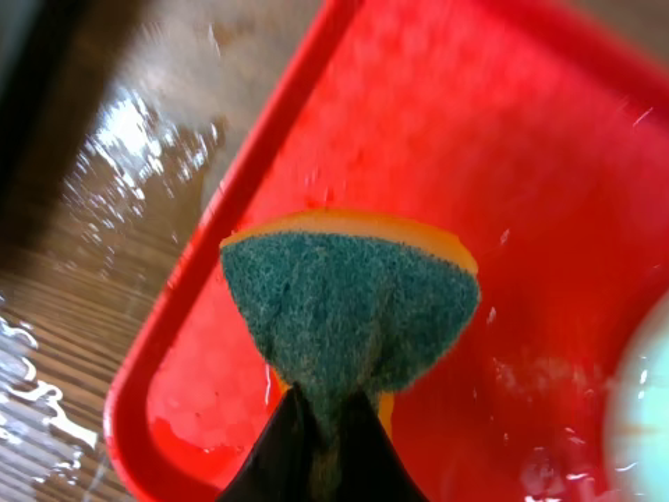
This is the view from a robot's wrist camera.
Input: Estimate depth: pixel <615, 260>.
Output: 238 millimetres
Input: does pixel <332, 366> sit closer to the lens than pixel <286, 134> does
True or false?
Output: true
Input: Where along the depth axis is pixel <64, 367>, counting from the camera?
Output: 213 millimetres
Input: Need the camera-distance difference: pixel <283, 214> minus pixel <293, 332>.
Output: 131 millimetres
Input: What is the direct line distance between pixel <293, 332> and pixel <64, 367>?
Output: 178 millimetres
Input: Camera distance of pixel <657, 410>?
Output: 241 millimetres
